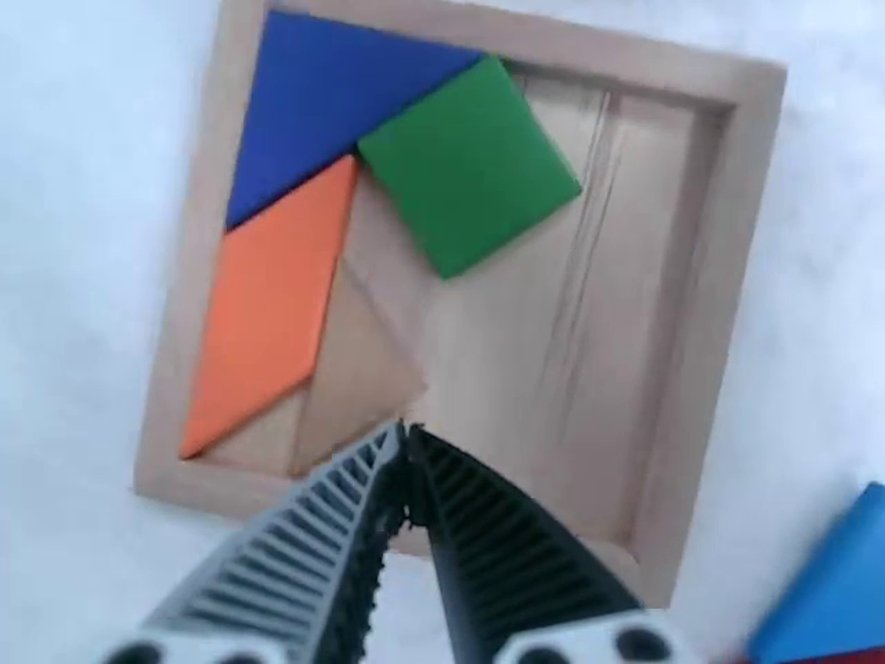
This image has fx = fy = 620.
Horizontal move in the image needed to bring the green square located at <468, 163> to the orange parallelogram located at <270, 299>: left.
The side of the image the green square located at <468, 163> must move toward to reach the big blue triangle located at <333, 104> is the left.
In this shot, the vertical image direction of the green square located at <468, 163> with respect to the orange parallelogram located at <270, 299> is up.
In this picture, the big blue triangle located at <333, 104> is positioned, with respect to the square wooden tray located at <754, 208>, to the left.
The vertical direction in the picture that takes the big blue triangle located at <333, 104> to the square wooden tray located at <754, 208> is down.
